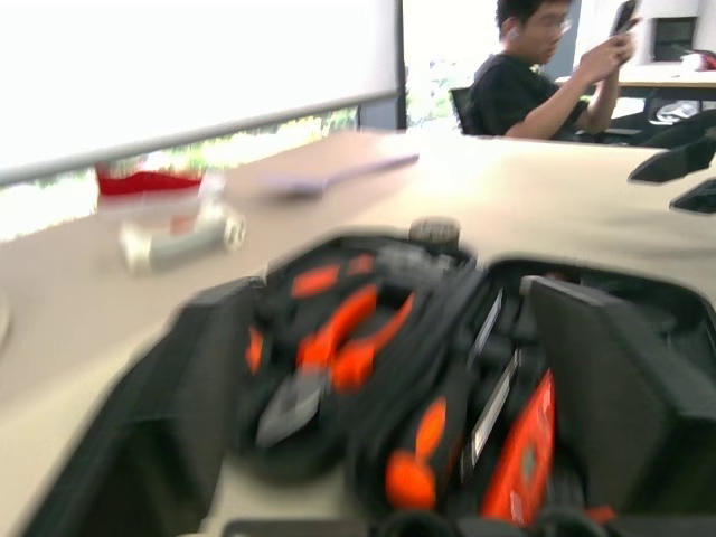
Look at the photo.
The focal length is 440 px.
The photo places the surface at x=148, y=471 at a depth of 6 centimeters.
Along the camera's viewing axis, the surface at x=293, y=313 is 29 centimeters out.
Judging by eye, the surface at x=340, y=503 is 19 centimeters from the camera.
